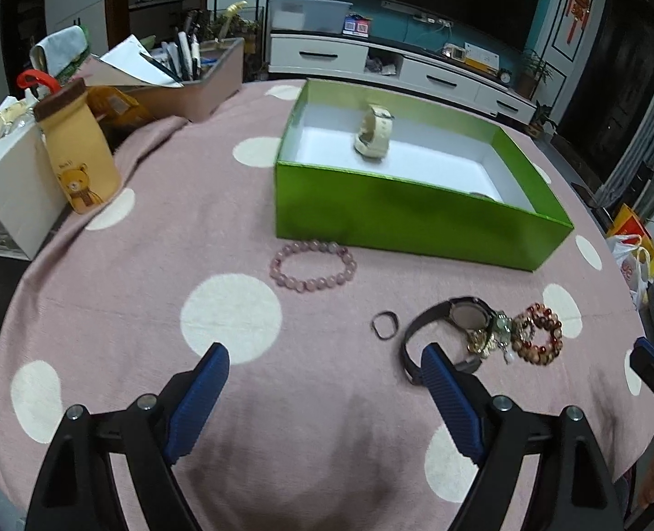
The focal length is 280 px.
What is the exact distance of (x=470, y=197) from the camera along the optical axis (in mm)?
180

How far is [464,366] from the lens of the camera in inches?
6.05

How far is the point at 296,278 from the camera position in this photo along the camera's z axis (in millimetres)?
208

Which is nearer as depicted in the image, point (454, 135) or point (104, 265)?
point (104, 265)

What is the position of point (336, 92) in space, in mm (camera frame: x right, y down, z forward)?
(12, -215, 302)

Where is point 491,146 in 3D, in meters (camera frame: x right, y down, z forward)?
(0.241, -0.176, 0.334)

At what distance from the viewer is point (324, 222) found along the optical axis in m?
0.212

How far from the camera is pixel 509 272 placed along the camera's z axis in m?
0.244

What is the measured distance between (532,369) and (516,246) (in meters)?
0.114

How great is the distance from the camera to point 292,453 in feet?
0.450

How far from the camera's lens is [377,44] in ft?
4.347

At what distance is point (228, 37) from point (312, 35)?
0.557 meters

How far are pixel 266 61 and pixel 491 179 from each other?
67.97 inches

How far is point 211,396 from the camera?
89mm

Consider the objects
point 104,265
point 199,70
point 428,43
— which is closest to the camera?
point 104,265

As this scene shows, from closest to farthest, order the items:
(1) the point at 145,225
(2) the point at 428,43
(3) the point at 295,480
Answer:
1. (3) the point at 295,480
2. (1) the point at 145,225
3. (2) the point at 428,43

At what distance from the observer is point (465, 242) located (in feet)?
0.720

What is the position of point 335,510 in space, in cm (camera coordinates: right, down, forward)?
(0.5, 14.3, 11.7)

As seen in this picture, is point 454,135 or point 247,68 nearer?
point 454,135

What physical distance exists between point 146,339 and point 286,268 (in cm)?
11.9

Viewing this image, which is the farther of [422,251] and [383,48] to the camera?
[383,48]

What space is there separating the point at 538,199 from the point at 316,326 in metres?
0.277

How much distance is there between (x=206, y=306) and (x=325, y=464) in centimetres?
13.2
